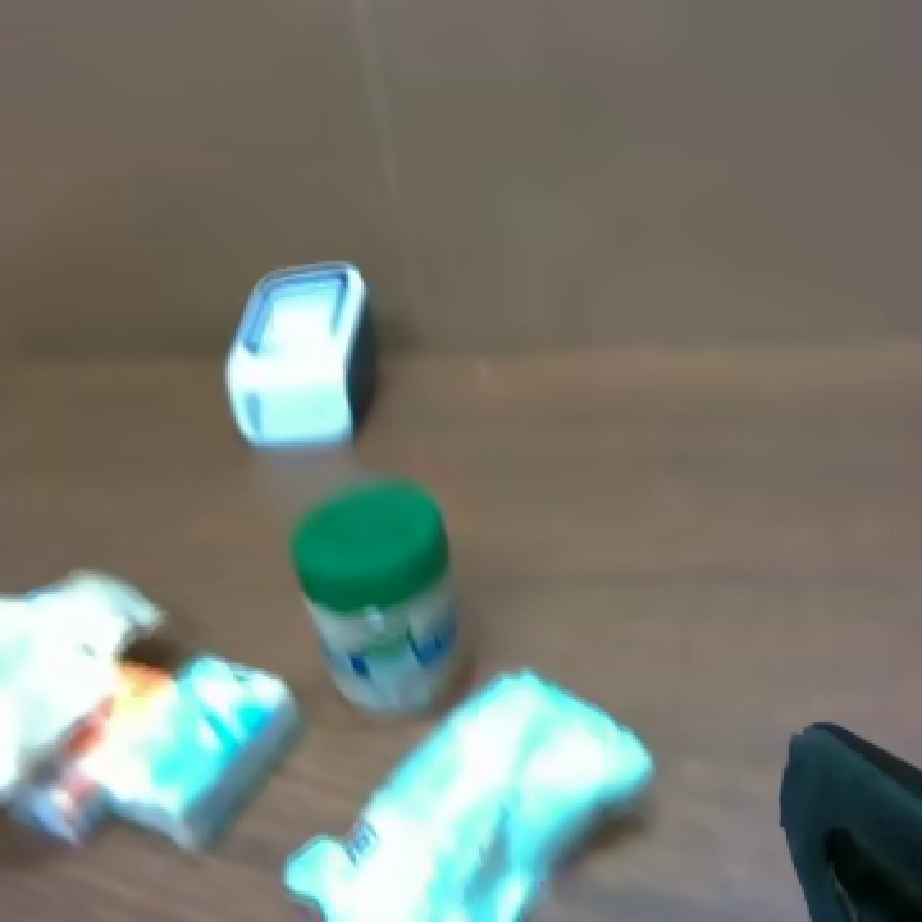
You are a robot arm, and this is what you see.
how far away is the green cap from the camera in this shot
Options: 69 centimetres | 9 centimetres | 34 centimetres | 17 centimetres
34 centimetres
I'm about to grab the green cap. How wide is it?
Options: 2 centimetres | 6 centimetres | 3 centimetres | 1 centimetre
6 centimetres
